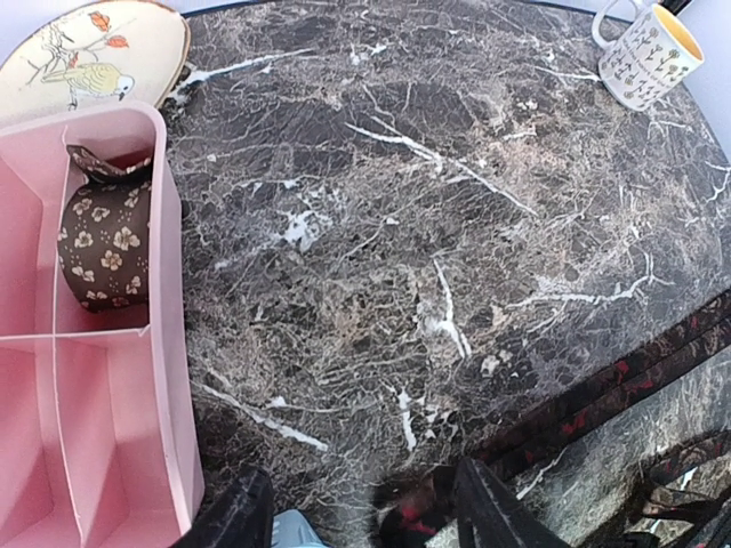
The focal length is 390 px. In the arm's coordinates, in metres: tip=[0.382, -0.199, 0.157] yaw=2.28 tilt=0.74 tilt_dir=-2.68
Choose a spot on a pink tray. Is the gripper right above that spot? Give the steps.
Pink tray: at (99, 461)
Where the gripper would land: (312, 430)
Offset right in the picture ≈ -0.125 m
Offset up in the picture ≈ -0.023 m
Picture right, in the arm's axes = (cos(yaw), sin(yaw)) = (cos(2.28), sin(2.28)) = (-0.651, 0.759)
Picture up, in the arm's axes = (-sin(yaw), cos(yaw)) = (-0.759, -0.651)
Move = offset right · picture right + offset up · picture up = -0.125 · (-0.651, 0.759) + (-0.023) · (-0.759, -0.651) = (0.099, -0.080) m
Target = tip + move = (0.382, -0.199) + (0.099, -0.080) = (0.481, -0.279) m
Distance to move = √(0.099² + (-0.080)²) = 0.127 m
Lined up (within 0.02 m)? 0.127 ≥ 0.02, so no
